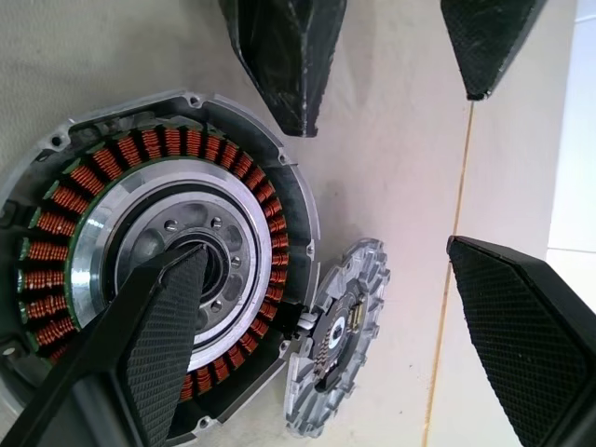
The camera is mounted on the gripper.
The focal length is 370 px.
Please tell me whether the spot at (318, 58) or the spot at (371, 26) is farther from the camera.
=> spot at (371, 26)
Tell me the distance from the viewpoint to the spot at (301, 22). Give it in centimeters. Leave out the unit.
=> 6.9
How much distance separates the camera from the spot at (582, 402) in centimeters? Leave out the unit.
=> 5.7
